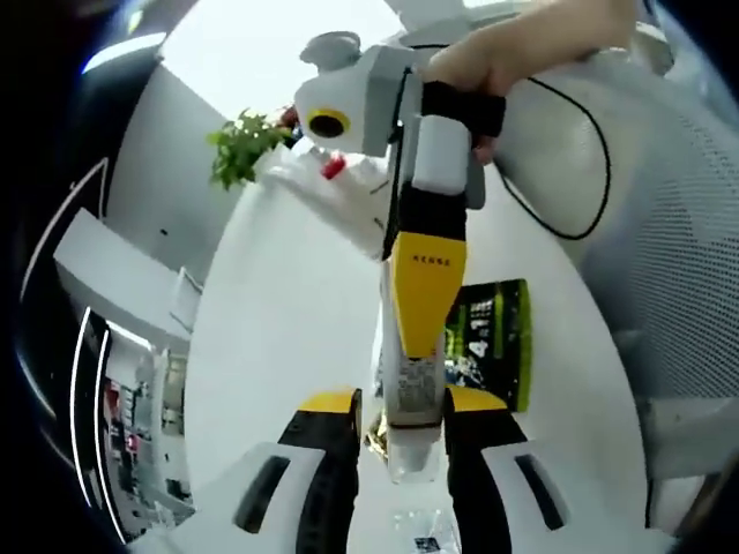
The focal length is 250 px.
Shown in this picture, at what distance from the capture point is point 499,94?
0.349 ft

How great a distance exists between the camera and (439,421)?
0.315 ft

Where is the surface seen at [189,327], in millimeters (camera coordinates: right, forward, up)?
(-917, 803, -190)

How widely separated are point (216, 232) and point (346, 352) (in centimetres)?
295.7

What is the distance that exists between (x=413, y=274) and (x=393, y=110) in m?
0.099

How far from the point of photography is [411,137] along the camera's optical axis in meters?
0.085

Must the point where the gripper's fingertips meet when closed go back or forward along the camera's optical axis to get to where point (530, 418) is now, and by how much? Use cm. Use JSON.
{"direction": "forward", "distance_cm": 2.8}

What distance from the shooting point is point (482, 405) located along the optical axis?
8.4 centimetres

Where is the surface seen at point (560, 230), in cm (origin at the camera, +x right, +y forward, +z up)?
(16.5, 19.8, 5.4)

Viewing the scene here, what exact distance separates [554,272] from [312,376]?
0.305 m

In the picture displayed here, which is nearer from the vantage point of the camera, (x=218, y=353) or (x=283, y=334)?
(x=283, y=334)

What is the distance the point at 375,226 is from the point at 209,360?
0.658 metres

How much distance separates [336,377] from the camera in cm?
27.3

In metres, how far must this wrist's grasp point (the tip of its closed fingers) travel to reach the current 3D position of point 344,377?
0.163

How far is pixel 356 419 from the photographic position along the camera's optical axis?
0.086 metres

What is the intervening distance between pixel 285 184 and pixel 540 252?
23.5 cm

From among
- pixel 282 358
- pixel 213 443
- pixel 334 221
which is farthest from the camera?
pixel 213 443

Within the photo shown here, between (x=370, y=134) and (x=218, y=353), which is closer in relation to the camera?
(x=370, y=134)

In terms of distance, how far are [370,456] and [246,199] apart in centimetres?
134.4

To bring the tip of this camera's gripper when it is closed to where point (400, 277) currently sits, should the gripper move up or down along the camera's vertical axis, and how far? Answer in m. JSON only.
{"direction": "up", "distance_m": 0.053}

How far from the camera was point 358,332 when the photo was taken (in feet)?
0.930

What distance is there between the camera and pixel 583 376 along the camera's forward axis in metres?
0.141

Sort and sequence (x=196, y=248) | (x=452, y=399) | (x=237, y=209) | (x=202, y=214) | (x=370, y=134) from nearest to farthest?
(x=452, y=399), (x=370, y=134), (x=237, y=209), (x=202, y=214), (x=196, y=248)

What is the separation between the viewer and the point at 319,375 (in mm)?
289

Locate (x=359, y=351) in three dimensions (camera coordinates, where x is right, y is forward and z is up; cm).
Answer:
(-3.9, 27.2, -7.6)

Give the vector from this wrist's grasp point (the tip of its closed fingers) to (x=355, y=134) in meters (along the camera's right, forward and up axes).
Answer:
(-0.022, 0.007, 0.145)

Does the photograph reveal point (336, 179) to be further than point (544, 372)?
Yes
